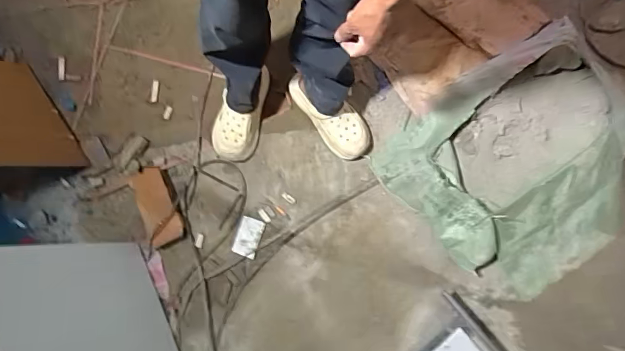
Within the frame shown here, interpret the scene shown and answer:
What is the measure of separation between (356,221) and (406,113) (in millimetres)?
327

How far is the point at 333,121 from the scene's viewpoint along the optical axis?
1089 millimetres

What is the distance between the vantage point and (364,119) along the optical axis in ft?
3.76

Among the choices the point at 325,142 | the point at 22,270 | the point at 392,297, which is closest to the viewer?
the point at 22,270

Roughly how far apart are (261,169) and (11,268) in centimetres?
58.5

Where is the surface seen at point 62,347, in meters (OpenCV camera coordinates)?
(-0.468, 0.324, 0.791)

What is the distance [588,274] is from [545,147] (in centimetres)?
35.3

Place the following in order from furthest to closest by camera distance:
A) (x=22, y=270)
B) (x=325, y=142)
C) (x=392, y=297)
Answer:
(x=325, y=142)
(x=392, y=297)
(x=22, y=270)

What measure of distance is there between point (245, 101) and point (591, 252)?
0.95 m

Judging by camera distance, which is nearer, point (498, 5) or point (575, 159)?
point (575, 159)

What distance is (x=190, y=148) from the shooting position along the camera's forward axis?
3.757 ft

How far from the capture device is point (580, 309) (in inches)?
42.07

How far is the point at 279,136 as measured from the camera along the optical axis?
1158mm

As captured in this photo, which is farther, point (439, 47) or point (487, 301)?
point (439, 47)

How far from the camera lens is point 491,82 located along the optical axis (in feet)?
3.53

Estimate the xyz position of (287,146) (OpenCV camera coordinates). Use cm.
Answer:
(-6.8, -7.8, 114.8)

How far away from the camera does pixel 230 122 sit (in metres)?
1.10

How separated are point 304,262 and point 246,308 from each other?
181mm

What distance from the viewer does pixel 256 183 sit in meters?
1.13

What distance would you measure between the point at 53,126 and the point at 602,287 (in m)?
1.46

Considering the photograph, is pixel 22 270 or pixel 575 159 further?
pixel 575 159

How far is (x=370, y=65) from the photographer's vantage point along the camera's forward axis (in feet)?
3.98

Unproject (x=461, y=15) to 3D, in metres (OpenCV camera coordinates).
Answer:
(0.424, -0.457, 1.204)
